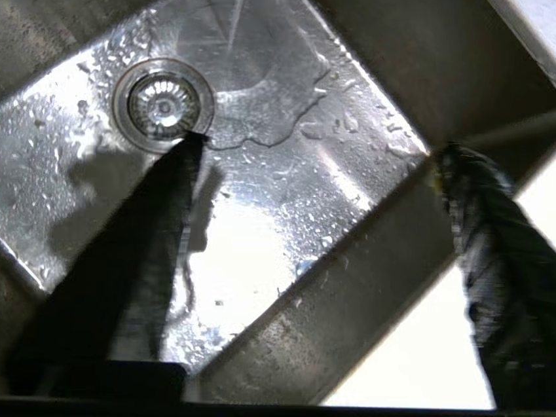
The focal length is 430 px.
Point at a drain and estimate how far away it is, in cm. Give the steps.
Position in the image: (162, 105)
Edge pixels: (117, 124), (205, 80)
Size in the image = sqrt((205 - 117)**2 + (124 - 80)**2) = 98 px
True size ~ 11.9 cm
Distance = focal length * true size / size in the image = 430 * 11.9 / 98 = 52.2 cm
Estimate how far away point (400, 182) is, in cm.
56.8
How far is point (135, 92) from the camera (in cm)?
51.1
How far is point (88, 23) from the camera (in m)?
0.44
